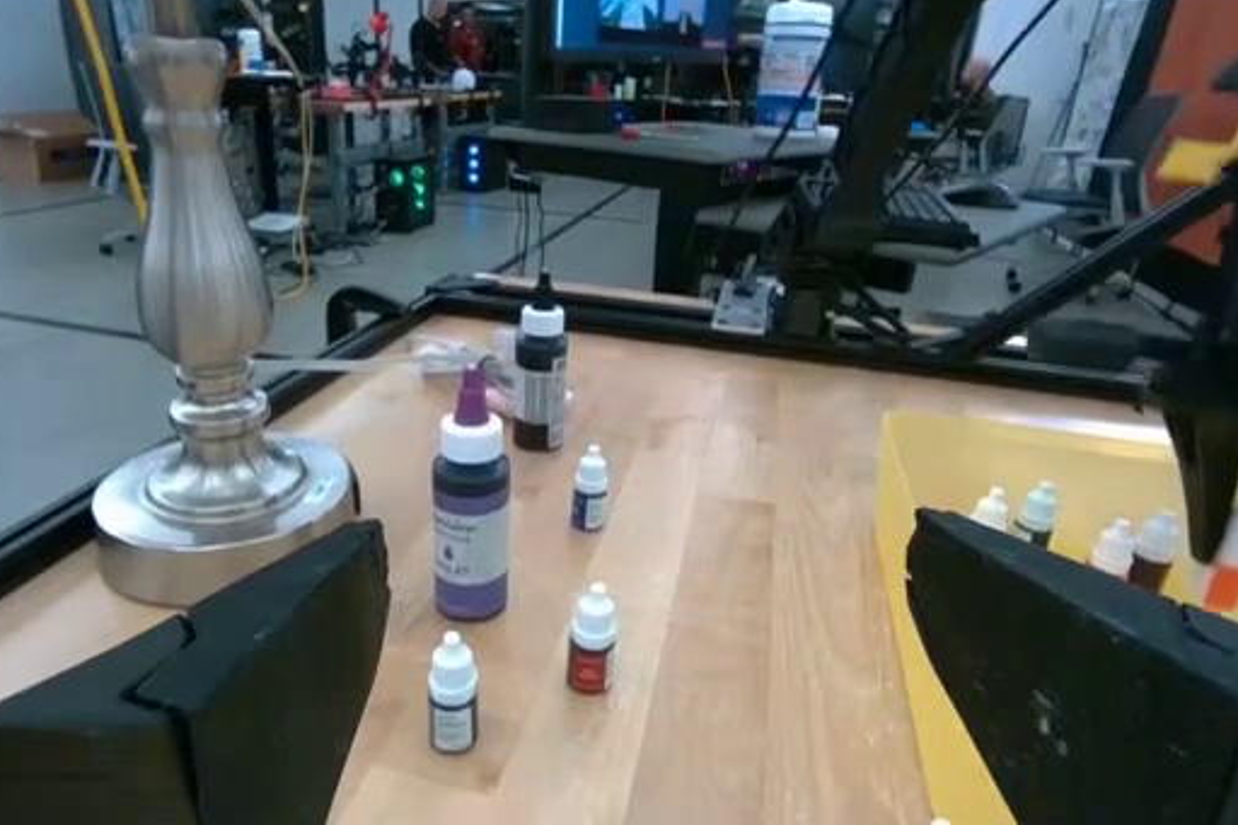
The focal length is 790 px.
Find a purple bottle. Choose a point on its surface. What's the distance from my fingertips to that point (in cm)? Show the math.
Where the fingertips would meet: at (642, 534), depth ≈ 11.0 cm
Purple bottle: at (470, 463), depth ≈ 33.1 cm
Forward = object depth - fingertip depth = 33.1 - 11.0 = 22.1 cm
Right of the fingertips ≈ -5.2 cm
Down from the fingertips ≈ 0.9 cm
Total distance = √(forward² + right² + down²) = √(22.1² + (-5.2)² + 0.9²) = 22.7 cm
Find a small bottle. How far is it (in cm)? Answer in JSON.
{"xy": [453, 666], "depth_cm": 28.2}
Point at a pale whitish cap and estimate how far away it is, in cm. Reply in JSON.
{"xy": [1156, 547], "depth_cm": 38.5}
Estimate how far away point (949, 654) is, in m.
0.095
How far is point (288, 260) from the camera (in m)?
3.755
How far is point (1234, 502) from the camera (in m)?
0.331
